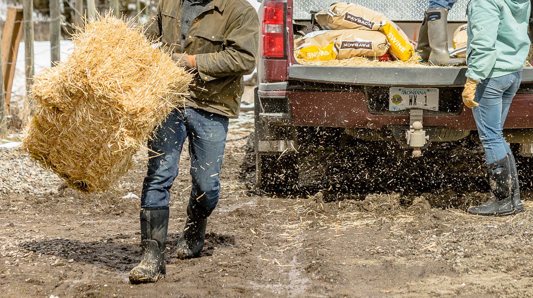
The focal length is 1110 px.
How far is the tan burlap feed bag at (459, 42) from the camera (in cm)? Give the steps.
Edges: (462, 24), (458, 57)
True size ≈ 31.3 cm
Apparent size = sqrt((462 - 458)^2 + (57 - 24)^2) = 33 px
Depth = focal length * true size / apparent size = 1110 * 31.3 / 33 = 1052.8 cm
